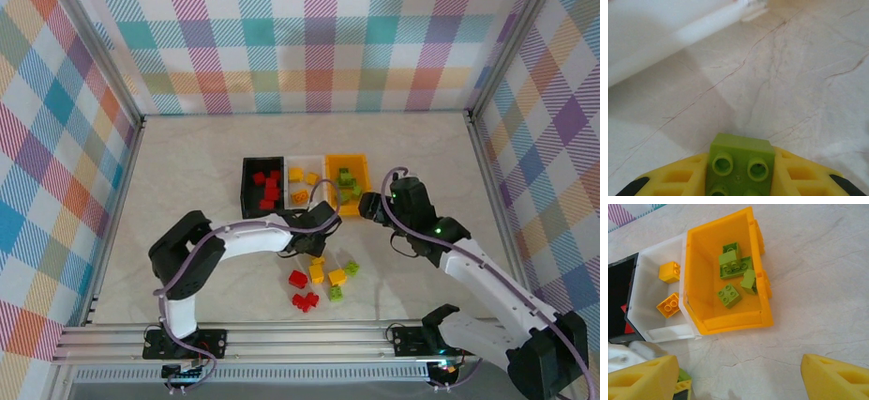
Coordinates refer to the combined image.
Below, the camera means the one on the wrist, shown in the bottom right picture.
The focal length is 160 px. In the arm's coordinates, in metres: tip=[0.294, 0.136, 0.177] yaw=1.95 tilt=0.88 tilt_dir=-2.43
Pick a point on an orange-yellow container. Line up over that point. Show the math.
Orange-yellow container: at (730, 320)
Where the gripper would land: (779, 363)
Error right in the picture ≈ -0.060 m
Error up in the picture ≈ 0.060 m
Picture right, in the arm's axes = (cos(yaw), sin(yaw)) = (cos(1.95), sin(1.95)) = (-0.370, 0.929)
Picture up, in the arm's axes = (-sin(yaw), cos(yaw)) = (-0.929, -0.370)
Move = error right * picture right + error up * picture up = -0.060 * (-0.370, 0.929) + 0.060 * (-0.929, -0.370) = (-0.034, -0.078) m
Target = tip + move = (0.294, 0.136) + (-0.034, -0.078) = (0.260, 0.058) m
Distance to move = sqrt((-0.034)^2 + (-0.078)^2) = 0.085 m
Lined up before moving (within 0.02 m)? 0.085 >= 0.02, so no
